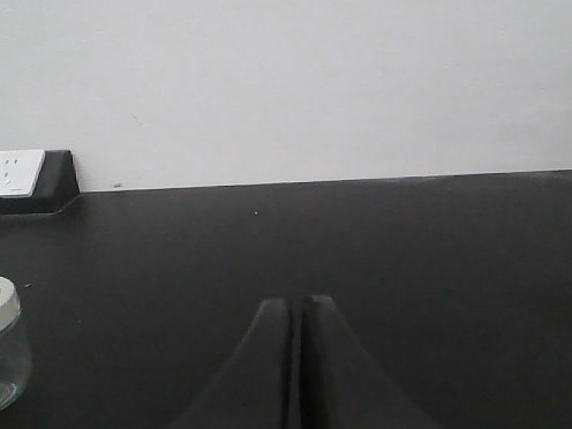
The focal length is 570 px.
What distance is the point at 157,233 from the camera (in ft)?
2.32

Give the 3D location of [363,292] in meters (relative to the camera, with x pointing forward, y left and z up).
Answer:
(0.538, -0.073, -0.073)

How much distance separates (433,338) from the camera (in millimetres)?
459

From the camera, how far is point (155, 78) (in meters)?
0.83

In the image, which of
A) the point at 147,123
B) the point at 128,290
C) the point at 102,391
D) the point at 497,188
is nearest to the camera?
the point at 102,391

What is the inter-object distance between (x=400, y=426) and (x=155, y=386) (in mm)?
381

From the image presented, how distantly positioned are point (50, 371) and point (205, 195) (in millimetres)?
414

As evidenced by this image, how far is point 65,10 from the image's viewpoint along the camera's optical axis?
79.1 centimetres

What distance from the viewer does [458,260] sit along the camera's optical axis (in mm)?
591

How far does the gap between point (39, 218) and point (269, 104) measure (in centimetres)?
35.6

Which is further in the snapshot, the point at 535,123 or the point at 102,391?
the point at 535,123

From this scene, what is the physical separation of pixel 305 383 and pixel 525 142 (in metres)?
0.86

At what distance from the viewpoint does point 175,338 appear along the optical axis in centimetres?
48.4

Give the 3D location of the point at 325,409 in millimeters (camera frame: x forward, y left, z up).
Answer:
(81, -6, -27)

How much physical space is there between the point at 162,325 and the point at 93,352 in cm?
5.9

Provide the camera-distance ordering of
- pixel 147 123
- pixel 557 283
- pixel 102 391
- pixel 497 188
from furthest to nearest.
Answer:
pixel 147 123, pixel 497 188, pixel 557 283, pixel 102 391

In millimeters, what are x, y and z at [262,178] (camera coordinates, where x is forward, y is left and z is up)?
(878, 37, 56)

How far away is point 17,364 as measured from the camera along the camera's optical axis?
1.353 ft

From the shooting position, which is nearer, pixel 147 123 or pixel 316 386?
pixel 316 386

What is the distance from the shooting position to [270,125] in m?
0.85

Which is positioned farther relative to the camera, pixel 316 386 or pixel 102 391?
pixel 102 391

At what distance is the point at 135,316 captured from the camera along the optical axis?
0.52 metres

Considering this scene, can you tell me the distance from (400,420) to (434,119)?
820mm
